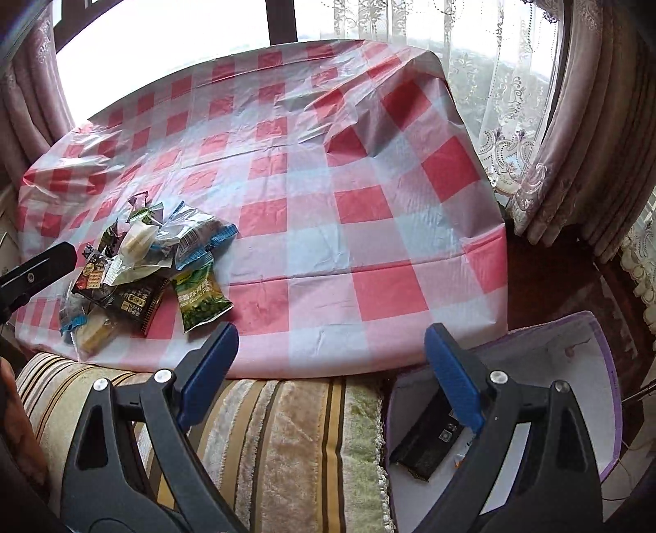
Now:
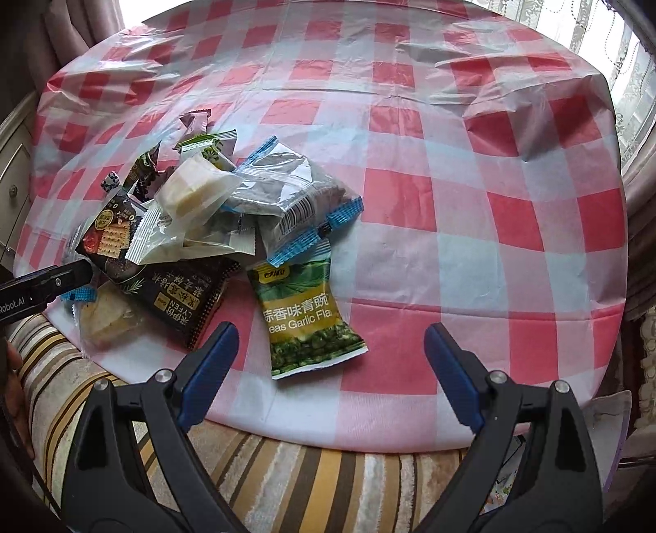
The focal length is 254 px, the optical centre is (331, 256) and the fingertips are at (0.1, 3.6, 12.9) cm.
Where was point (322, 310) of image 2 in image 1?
[205, 288]
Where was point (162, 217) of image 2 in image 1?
[121, 260]
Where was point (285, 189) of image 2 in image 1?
[184, 228]
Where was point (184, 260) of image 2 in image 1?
[136, 280]
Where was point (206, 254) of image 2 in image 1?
[146, 273]
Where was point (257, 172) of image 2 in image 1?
[171, 224]
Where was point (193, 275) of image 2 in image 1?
[141, 288]
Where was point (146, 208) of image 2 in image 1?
[113, 259]
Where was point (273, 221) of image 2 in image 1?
[177, 246]
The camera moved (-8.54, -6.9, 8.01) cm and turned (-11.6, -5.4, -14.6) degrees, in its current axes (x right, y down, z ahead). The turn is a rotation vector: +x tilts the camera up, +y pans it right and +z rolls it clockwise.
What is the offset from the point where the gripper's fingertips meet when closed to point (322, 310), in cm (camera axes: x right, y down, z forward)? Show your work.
Same point in image 1: (205, 288)
Lens distortion: small
With the camera's turn undone = (205, 288) rotated by (11.6, 5.4, 14.6) degrees = (235, 208)
Disparity in y = 208 - 310 = -102 px
Pixels from centre = 208 - 256 = -48 px
Depth = (focal length * move down - pixels from centre * move ahead) / disparity = (254 * (-6.9) - (-48) * 8.01) / (-102) = (-1752.6 - (-384.48)) / (-102) = -1368.12 / (-102) = 13.4 cm
Right of the camera = (x - centre x) * depth / focal length = (322 - 331) * 13.4 / 254 = -0.5 cm
Down from the camera = (y - centre y) * depth / focal length = (310 - 256) * 13.4 / 254 = 2.8 cm
From the fingertips = (right, down, depth) - fingertips = (-0.5, 2.8, 13.4) - (0.1, 3.6, 12.9) = (-0.6, -0.8, 0.5) cm
Between the fingers? maybe
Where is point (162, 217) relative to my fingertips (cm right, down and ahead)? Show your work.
Same point in image 1: (121, 260)
Lens distortion: too large to triangulate
Estimated depth ≈ 14.1 cm
Right of the camera ≈ -11.3 cm
Down from the camera ≈ -2.6 cm
From the fingertips = (right, down, depth) - fingertips = (-11.3, -2.6, 14.1) - (0.1, 3.6, 12.9) = (-11.4, -6.2, 1.2) cm
Between the fingers? no
